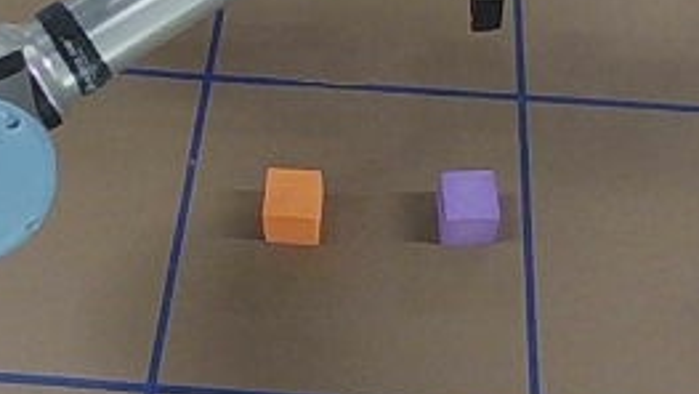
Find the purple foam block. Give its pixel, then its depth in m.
(469, 198), 1.082 m
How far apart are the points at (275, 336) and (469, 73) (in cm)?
42.6
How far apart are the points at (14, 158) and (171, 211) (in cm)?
52.7
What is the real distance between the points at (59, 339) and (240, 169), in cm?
28.0
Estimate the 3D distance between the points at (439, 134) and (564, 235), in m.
0.193
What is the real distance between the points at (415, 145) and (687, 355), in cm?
38.2
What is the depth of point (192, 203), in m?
1.147
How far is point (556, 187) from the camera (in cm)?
115.6
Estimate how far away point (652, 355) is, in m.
1.039
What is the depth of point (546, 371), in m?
1.031
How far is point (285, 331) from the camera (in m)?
1.058
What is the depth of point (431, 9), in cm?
131.4
